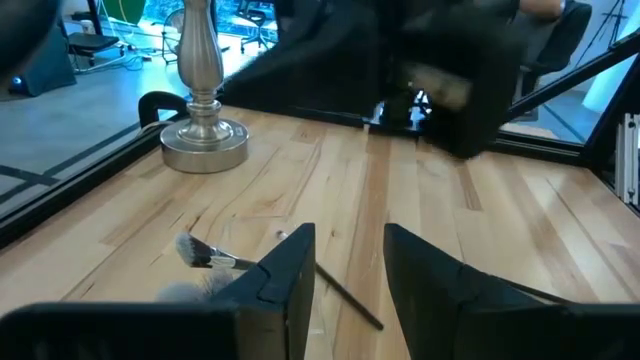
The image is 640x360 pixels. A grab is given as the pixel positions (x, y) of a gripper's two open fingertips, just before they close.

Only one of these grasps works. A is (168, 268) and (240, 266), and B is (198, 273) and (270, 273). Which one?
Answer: A

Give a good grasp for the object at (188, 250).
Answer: [[168, 271], [240, 256]]

